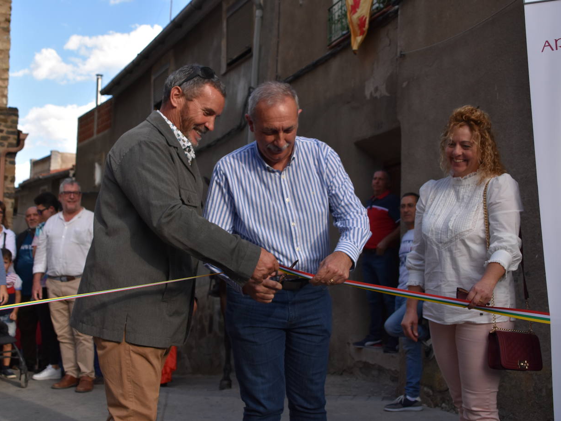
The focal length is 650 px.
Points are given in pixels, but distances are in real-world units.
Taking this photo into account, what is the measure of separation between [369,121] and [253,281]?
507 centimetres

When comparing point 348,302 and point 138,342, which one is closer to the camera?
point 138,342

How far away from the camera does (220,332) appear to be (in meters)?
10.4

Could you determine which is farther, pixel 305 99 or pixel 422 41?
pixel 305 99

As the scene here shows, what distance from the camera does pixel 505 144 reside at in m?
5.08

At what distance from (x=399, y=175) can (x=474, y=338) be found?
5263mm

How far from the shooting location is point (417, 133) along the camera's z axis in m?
6.18

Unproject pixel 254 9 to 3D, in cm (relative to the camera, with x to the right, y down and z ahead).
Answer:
(-44, -346, 1116)

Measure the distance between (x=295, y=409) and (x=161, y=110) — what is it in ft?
4.95

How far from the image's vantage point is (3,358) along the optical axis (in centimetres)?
715

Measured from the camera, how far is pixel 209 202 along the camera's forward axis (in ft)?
10.4

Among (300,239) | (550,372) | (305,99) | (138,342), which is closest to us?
(138,342)

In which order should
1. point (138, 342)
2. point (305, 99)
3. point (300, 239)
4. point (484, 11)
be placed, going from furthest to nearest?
point (305, 99), point (484, 11), point (300, 239), point (138, 342)

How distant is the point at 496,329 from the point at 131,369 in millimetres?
1699

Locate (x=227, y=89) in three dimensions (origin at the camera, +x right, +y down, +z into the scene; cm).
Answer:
(-99, -226, 1208)

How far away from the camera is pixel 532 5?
11.7ft

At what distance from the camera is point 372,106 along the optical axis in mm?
7412

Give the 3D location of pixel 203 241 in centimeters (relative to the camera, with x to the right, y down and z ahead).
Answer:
(-30, 12, 253)

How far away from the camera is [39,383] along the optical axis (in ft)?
23.5

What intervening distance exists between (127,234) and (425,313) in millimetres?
1640

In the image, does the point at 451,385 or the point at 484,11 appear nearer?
the point at 451,385

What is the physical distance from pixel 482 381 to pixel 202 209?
1.55 metres

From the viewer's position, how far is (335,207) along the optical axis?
3208 millimetres
